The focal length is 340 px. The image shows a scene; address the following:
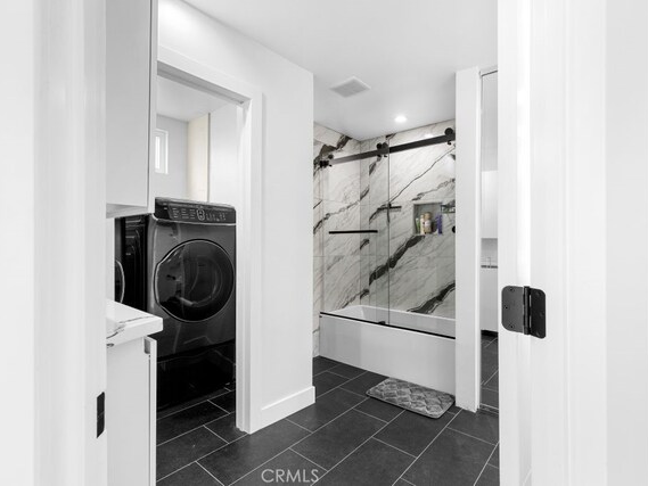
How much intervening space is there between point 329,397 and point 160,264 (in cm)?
161

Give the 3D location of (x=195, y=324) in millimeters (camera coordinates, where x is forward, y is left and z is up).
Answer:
(2508, 961, -613)

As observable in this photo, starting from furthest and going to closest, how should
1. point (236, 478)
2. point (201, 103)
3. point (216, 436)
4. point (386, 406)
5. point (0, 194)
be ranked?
1. point (201, 103)
2. point (386, 406)
3. point (216, 436)
4. point (236, 478)
5. point (0, 194)

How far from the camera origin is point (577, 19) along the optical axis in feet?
1.85

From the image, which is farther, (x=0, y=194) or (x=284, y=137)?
(x=284, y=137)

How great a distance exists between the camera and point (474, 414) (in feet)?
7.73

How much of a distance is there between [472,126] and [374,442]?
2.23 m

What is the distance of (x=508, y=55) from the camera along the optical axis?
2.51 ft

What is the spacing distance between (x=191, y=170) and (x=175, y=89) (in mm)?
958

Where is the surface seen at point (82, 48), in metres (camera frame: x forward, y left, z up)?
(0.49, 0.35, 0.28)

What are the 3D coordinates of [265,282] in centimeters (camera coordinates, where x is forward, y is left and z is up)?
(224, 39, -27)

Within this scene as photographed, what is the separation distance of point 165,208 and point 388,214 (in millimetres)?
2031

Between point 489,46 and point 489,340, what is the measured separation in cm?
219

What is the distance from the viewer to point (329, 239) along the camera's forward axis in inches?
150

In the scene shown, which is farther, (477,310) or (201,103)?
(201,103)

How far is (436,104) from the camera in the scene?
3.14m

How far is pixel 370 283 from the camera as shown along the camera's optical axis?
3587 mm

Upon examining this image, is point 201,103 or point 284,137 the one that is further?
point 201,103

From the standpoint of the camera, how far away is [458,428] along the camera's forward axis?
2.16 meters

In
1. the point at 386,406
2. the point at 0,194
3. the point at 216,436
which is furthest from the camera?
the point at 386,406

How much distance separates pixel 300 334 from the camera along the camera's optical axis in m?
2.47

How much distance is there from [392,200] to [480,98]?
1182mm

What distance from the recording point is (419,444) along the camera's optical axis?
197 cm
